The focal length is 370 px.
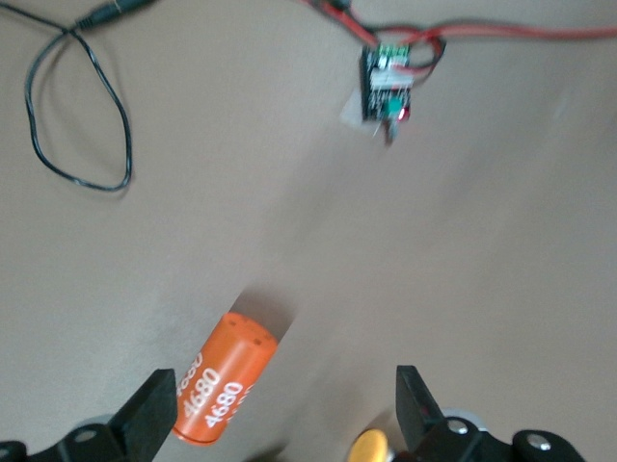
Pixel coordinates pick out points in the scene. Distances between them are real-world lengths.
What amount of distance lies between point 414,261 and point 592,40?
215 mm

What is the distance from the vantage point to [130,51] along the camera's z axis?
26.2cm

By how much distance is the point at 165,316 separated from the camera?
0.916 ft

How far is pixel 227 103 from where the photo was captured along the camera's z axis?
270mm

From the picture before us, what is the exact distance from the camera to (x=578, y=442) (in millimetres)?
305

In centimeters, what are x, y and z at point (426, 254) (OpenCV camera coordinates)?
(8.8, 1.5, 28.7)

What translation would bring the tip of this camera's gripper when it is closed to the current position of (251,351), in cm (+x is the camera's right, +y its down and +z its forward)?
(-2.9, 1.4, 8.1)

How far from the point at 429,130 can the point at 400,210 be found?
0.064 metres

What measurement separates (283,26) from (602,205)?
281mm

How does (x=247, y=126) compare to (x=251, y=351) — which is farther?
(x=247, y=126)

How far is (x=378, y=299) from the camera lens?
11.33 inches

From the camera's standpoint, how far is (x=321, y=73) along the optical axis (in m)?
0.272

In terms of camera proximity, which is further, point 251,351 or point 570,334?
point 570,334

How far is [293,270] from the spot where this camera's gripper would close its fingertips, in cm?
12.3

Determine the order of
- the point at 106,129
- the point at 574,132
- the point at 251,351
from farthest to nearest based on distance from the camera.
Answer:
1. the point at 574,132
2. the point at 106,129
3. the point at 251,351

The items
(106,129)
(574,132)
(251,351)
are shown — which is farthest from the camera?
(574,132)

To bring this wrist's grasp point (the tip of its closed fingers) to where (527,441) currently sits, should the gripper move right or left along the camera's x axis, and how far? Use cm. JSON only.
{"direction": "right", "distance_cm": 6.7}

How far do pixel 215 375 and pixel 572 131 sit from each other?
12.56 inches

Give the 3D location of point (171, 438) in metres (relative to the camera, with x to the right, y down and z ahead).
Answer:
(-0.109, 0.158, 0.288)

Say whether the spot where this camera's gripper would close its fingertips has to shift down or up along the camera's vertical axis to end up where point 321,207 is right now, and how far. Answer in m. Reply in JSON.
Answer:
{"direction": "up", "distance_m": 0.083}

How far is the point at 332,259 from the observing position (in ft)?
0.930

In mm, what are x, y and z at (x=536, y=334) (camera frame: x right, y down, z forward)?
(180, 80, 297)

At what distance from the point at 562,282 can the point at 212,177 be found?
0.284 meters

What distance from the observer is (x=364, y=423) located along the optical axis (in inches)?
11.60

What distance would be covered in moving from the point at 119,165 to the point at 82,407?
18.5cm

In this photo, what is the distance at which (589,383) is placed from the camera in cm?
30.2

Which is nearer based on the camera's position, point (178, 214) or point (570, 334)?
point (178, 214)
